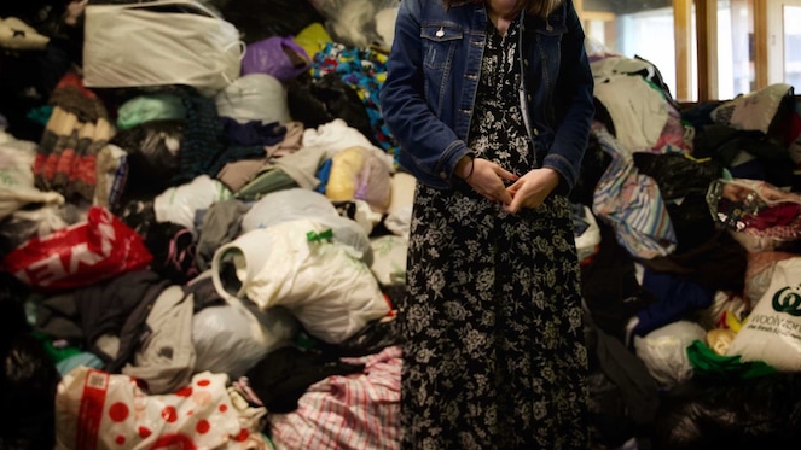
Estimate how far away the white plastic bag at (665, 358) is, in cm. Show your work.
Edges: (637, 356), (706, 331)
Real size ≈ 28.2 cm
Size in pixels = sqrt((706 - 637)^2 + (356 - 331)^2) = 73 px
Focal length ≈ 790 px
Distance = focal length * real size / size in pixels = 790 * 28.2 / 73 = 305.2 cm
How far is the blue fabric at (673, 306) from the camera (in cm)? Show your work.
Edges: (640, 285), (713, 299)
Real size ≈ 30.0 cm
Size in pixels = sqrt((713 - 640)^2 + (299 - 285)^2) = 74 px
Distance = focal length * real size / size in pixels = 790 * 30.0 / 74 = 320.3 cm
